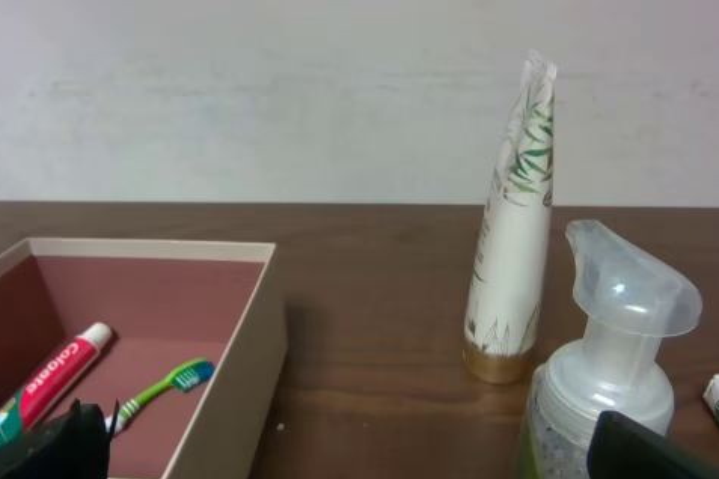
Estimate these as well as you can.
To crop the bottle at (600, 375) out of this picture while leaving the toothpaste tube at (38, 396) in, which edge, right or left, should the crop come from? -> right
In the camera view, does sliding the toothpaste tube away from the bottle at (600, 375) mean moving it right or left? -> left
